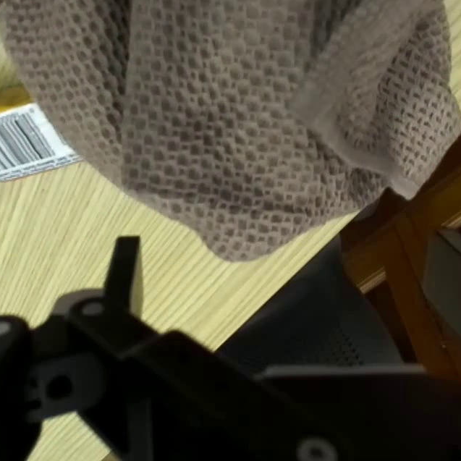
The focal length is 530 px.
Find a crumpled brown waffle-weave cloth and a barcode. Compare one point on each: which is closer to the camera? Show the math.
Crumpled brown waffle-weave cloth: at (224, 84), depth: about 16.7 cm
Barcode: at (13, 138), depth: about 23.6 cm
Compare the depths: 16.7 < 23.6
Closer to the camera: crumpled brown waffle-weave cloth
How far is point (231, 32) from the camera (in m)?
0.160
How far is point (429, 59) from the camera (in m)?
0.182
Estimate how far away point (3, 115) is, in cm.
22.8
